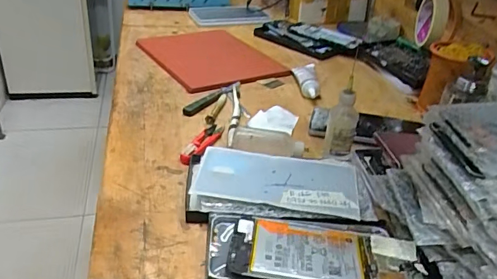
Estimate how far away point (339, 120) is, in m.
0.52
